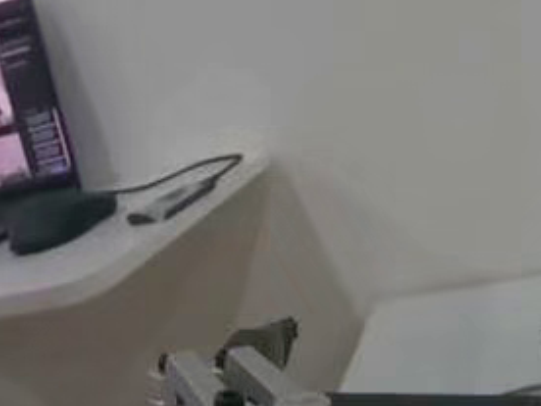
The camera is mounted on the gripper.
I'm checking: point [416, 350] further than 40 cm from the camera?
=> Yes.
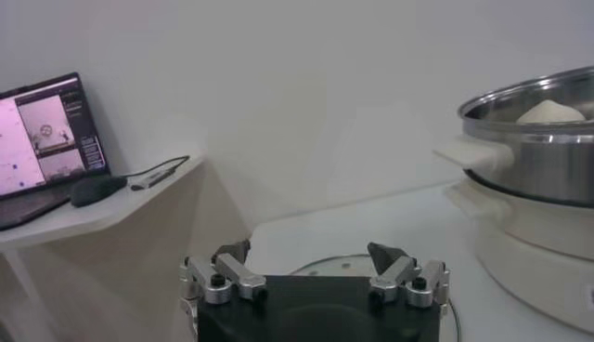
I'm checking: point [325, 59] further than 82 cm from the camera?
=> No.
